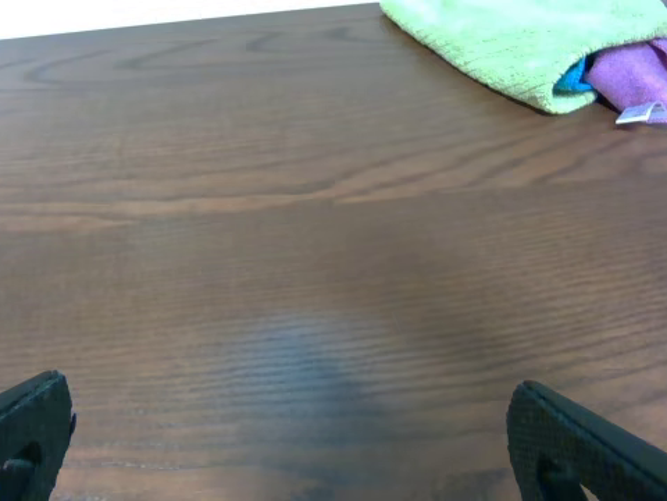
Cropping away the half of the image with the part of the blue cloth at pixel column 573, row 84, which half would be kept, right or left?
left
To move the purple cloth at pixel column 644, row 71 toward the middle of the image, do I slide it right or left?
left
